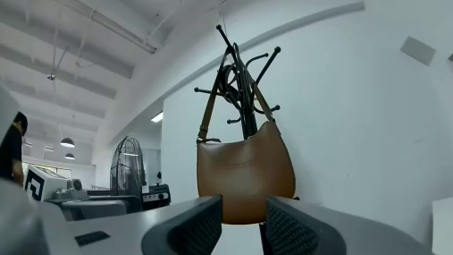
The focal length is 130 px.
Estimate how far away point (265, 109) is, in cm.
39.3
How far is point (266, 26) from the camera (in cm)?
99.0
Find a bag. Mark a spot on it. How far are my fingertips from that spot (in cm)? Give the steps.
Where the fingertips would meet: pixel (232, 191), depth ~ 10.7 cm
Bag: pixel (249, 171), depth ~ 32.3 cm
Ahead = object depth - fingertip depth = 32.3 - 10.7 = 21.6 cm
Right of the fingertips ~ 2.9 cm
Down from the fingertips ~ 5.3 cm
Straight-line distance = sqrt(ahead**2 + right**2 + down**2) = sqrt(21.6**2 + 2.9**2 + 5.3**2) = 22.4 cm
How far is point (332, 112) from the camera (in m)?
0.686
